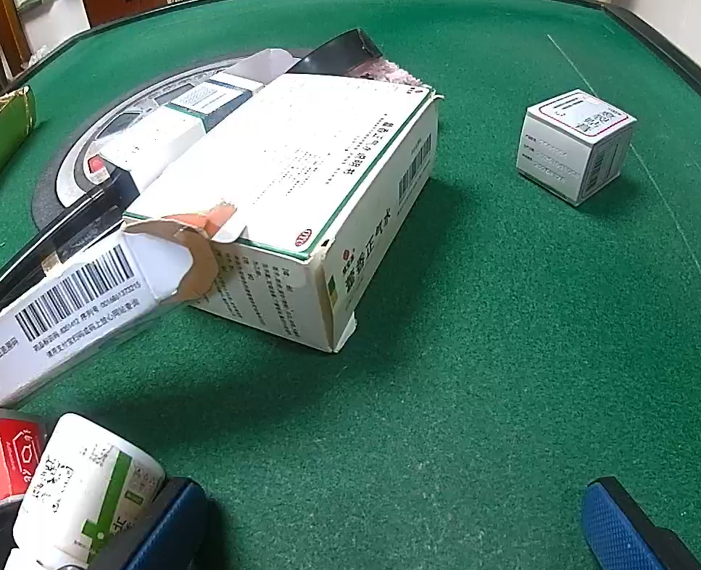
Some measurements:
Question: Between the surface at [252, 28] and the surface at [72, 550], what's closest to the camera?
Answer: surface at [72, 550]

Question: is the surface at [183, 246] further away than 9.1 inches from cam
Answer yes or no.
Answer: no

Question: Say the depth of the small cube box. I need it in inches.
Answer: 5.7

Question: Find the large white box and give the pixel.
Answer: [321, 201]

